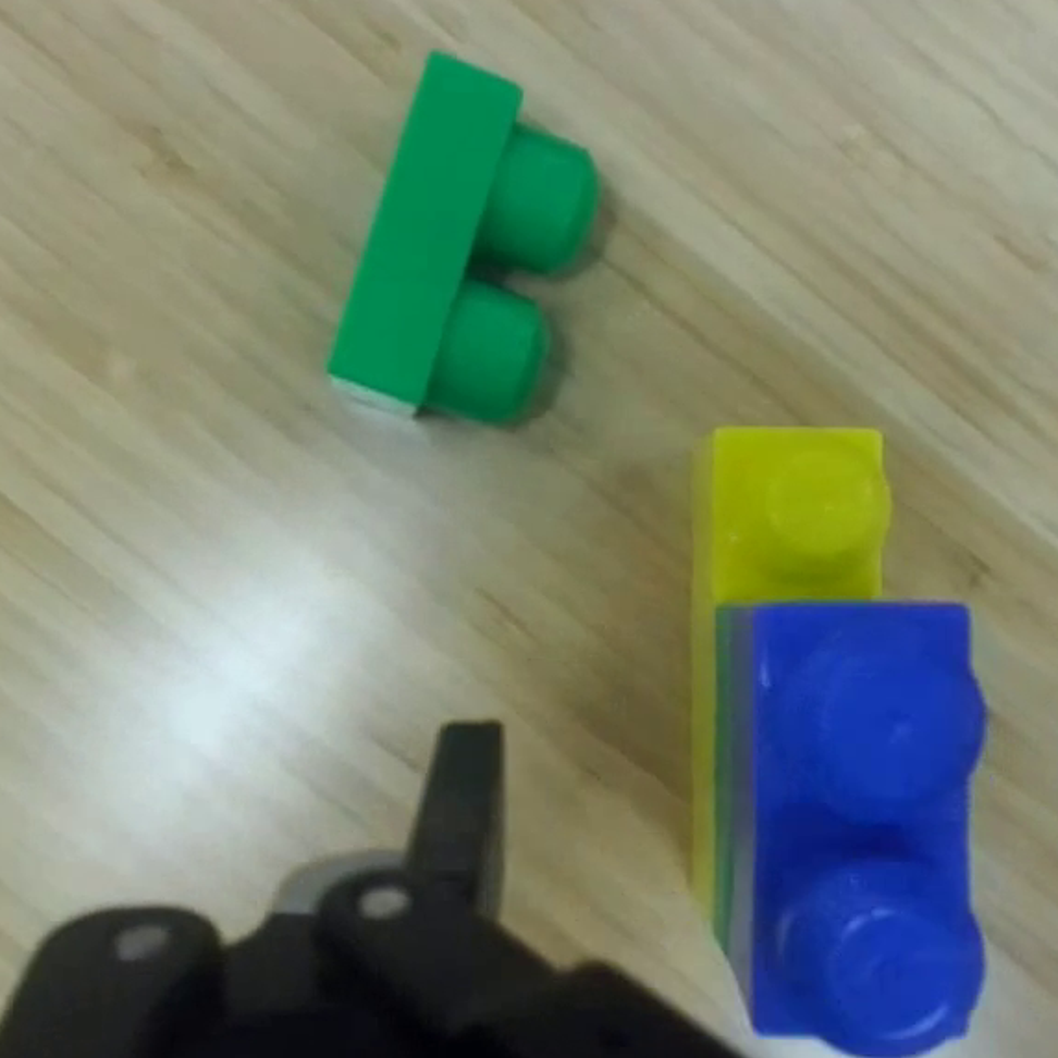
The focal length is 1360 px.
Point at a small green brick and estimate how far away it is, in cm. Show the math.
Position in the image: (491, 200)
Edges: (420, 408), (519, 111)
Apparent size = sqrt((519 - 420)**2 + (408 - 111)**2) = 313 px
True size ~ 6.0 cm
Depth = focal length * true size / apparent size = 1360 * 6.0 / 313 = 26.1 cm
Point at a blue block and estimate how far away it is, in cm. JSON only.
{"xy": [851, 724], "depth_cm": 19.0}
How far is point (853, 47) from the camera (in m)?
0.287
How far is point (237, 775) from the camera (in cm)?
29.0
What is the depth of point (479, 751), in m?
0.152
